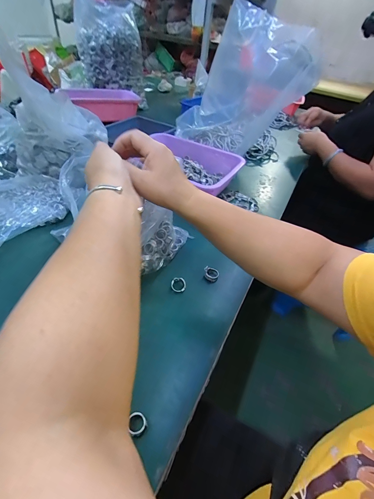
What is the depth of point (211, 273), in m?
0.45
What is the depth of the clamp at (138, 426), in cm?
28.1
